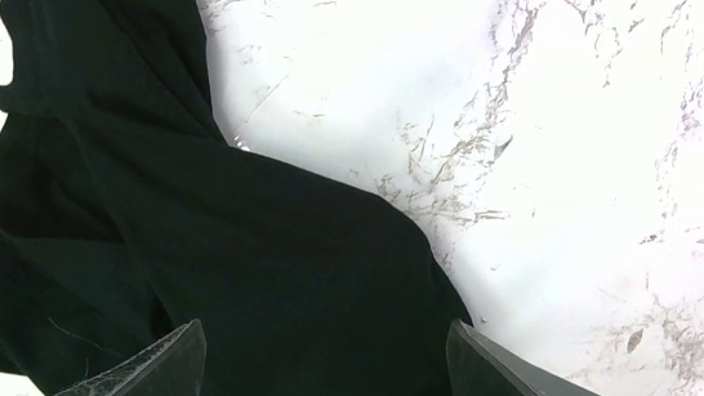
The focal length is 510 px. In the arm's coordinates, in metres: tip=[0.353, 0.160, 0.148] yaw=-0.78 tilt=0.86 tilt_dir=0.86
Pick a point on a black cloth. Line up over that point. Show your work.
Black cloth: at (128, 227)
Spot straight below the gripper: (340, 310)
Error right in the image: about -0.107 m
Error up in the image: about 0.041 m
Image right, in the arm's axes = (cos(yaw), sin(yaw)) = (cos(-0.78), sin(-0.78)) = (0.711, -0.703)
Image up, in the arm's axes = (-sin(yaw), cos(yaw)) = (0.703, 0.711)
Move = error right * image right + error up * image up = -0.107 * (0.711, -0.703) + 0.041 * (0.703, 0.711) = (-0.047, 0.104) m
Target = tip + move = (0.353, 0.160) + (-0.047, 0.104) = (0.306, 0.264) m
Length of the move = sqrt((-0.047)^2 + 0.104^2) = 0.114 m
Lined up already (within 0.02 m)? 0.114 >= 0.02, so no
